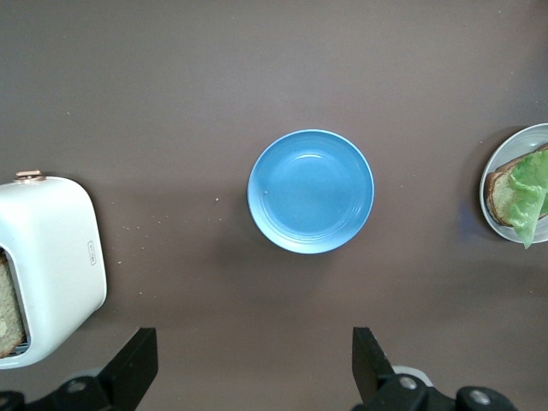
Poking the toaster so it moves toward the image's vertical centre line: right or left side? left
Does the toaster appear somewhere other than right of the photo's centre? yes
